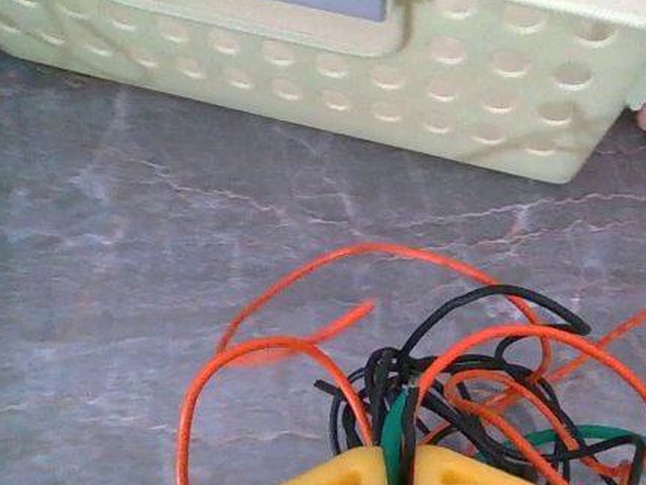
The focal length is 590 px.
If the arm reached for the image centre instead of the green basket at x=517, y=64, which way would it need to shift to reach the green basket at x=517, y=64, right or left?
a. left
b. right
b
Does the part of the green basket at x=517, y=64 lie within pixel columns 0 to width / 2?
a. no
b. yes
a
